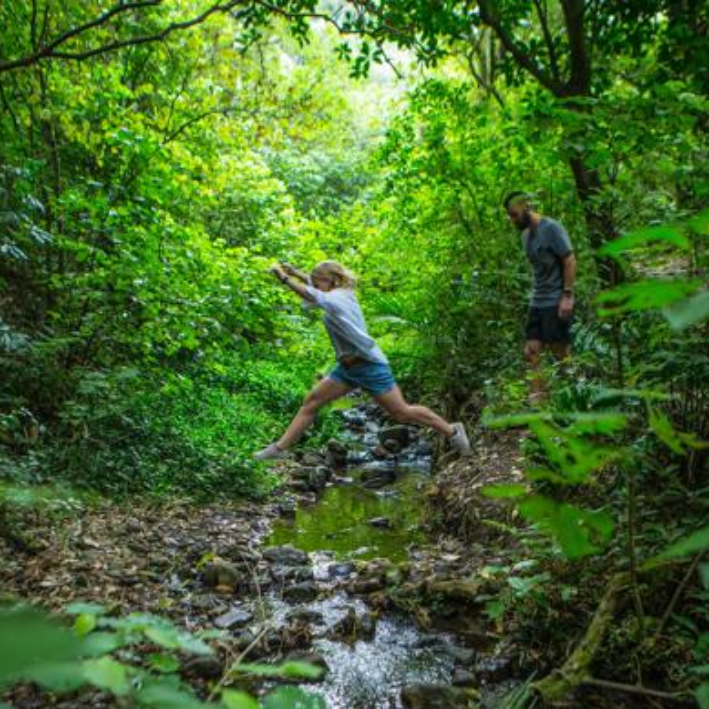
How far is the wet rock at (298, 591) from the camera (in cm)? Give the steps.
Edge pixels: (281, 594), (320, 590)
Physical size ~ 22.2 cm
Size in pixels = sqrt((320 - 281)**2 + (594 - 590)**2) = 39 px
Focal length ~ 590 px
Depth = focal length * physical size / size in pixels = 590 * 22.2 / 39 = 335.8 cm
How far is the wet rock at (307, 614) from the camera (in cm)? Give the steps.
Edge pixels: (287, 613), (323, 619)
Physical size ~ 19.1 cm
Size in pixels = sqrt((323 - 287)**2 + (619 - 613)**2) = 36 px
Depth = focal length * physical size / size in pixels = 590 * 19.1 / 36 = 313.0 cm
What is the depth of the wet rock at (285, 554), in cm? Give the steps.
Edge pixels: (262, 553), (308, 558)
Physical size ~ 32.5 cm
Size in pixels = sqrt((308 - 262)**2 + (558 - 553)**2) = 46 px
Depth = focal length * physical size / size in pixels = 590 * 32.5 / 46 = 416.8 cm
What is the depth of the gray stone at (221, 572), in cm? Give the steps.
Edge pixels: (200, 575), (243, 575)
Physical size ~ 25.7 cm
Size in pixels = 243 - 200 = 43 px
Depth = focal length * physical size / size in pixels = 590 * 25.7 / 43 = 352.6 cm
